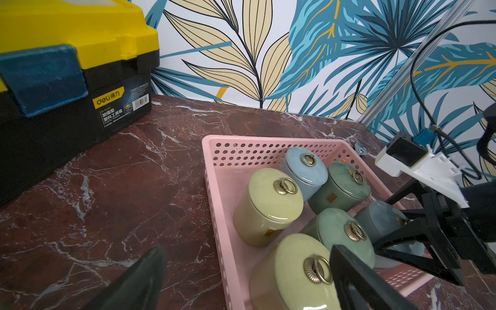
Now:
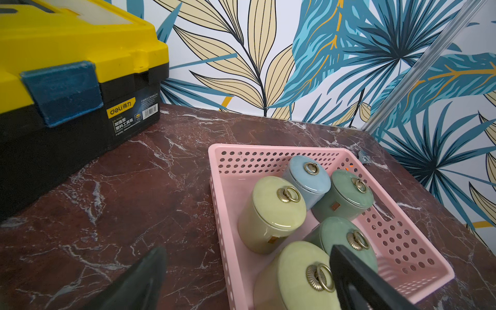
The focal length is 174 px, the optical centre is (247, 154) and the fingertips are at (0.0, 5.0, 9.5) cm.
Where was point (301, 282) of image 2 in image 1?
[298, 275]
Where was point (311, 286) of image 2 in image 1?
[308, 278]
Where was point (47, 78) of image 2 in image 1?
[22, 62]
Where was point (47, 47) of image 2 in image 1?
[20, 27]
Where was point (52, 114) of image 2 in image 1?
[29, 103]
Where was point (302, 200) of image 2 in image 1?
[299, 192]
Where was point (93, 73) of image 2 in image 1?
[74, 58]
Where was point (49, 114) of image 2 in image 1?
[26, 102]
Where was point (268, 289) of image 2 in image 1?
[264, 283]
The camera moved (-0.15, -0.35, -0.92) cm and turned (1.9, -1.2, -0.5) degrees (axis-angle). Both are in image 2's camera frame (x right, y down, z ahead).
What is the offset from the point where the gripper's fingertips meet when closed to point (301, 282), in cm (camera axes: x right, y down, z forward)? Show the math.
In image 1: (298, 275)
Lens distortion: small
With the camera's turn undone = (298, 275) rotated by (-1.9, 1.2, 0.5) degrees = (302, 285)
Shift in y = 285 - 282 = 3 px, too small to triangulate
Depth by eye ≈ 17.3 cm
Right of the camera ≈ 5.3 cm
Down from the camera ≈ 12.0 cm
Offset = (right, down, depth) - fingertips = (5.3, 12.0, 17.3) - (0.0, 5.0, 9.5) = (5.3, 7.0, 7.8) cm
Is that point where the fingertips would close? no
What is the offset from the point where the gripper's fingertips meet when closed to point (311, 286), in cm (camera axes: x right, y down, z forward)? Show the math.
In image 1: (308, 278)
Lens distortion: small
With the camera's turn undone = (308, 278) rotated by (-1.9, 1.2, 0.5) degrees = (313, 288)
Shift in x = 313 - 311 = 2 px, too small to triangulate
Depth by eye ≈ 17.1 cm
Right of the camera ≈ 6.3 cm
Down from the camera ≈ 12.2 cm
Offset = (right, down, depth) - fingertips = (6.3, 12.2, 17.1) - (0.0, 5.0, 9.5) = (6.3, 7.2, 7.6) cm
Is that point where the fingertips would close? no
